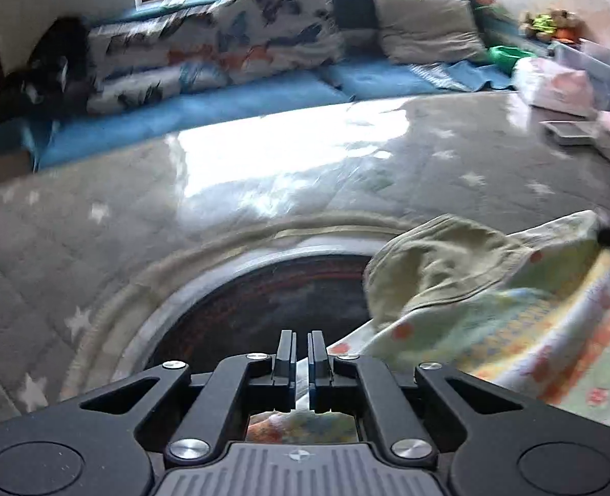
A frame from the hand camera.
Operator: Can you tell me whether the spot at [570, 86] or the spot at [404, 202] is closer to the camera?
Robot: the spot at [404, 202]
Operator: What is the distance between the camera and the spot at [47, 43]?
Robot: about 119.6 centimetres
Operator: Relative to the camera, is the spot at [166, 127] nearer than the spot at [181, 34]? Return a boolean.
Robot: true
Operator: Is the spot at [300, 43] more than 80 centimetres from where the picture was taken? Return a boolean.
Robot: true
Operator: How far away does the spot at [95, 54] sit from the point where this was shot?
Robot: about 133.5 centimetres
